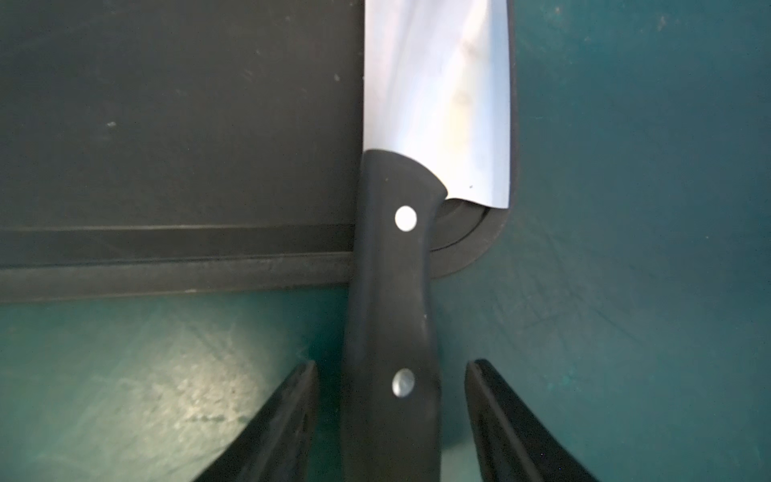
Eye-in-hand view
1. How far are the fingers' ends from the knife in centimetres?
10.9 centimetres
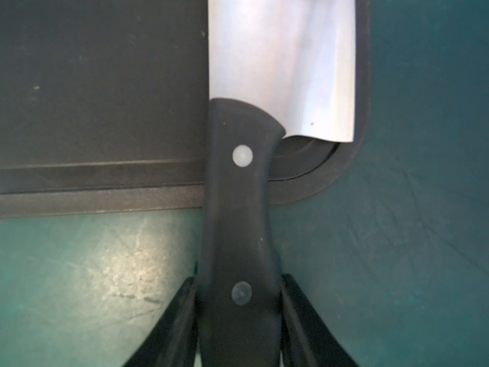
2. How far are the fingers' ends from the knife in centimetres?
10.8 centimetres
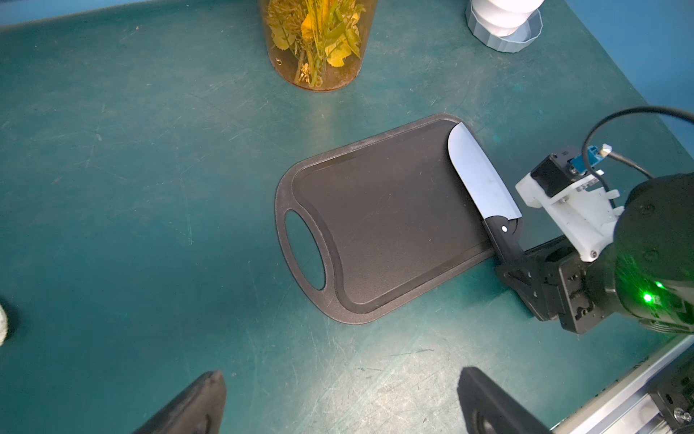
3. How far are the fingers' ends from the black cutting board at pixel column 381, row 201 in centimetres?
23.6 centimetres
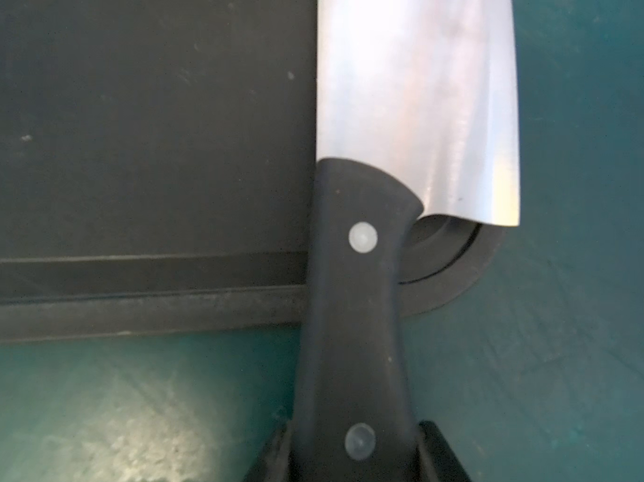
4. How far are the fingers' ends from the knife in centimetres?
10.0 centimetres
